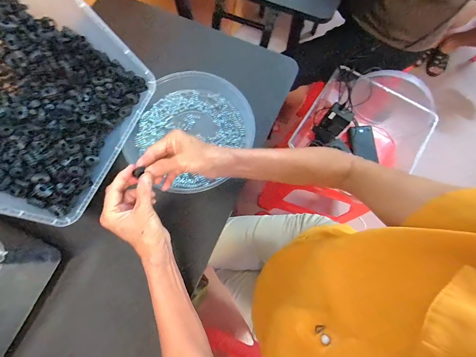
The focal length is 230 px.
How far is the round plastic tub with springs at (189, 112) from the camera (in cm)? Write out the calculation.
Endpoints: (224, 78), (168, 191)
Real span ≈ 23.8 cm
Span in the image = √((224 - 168)² + (191 - 78)²) = 126 px
Depth = focal length · real span / span in the image = 230 · 23.8 / 126 = 43.4 cm
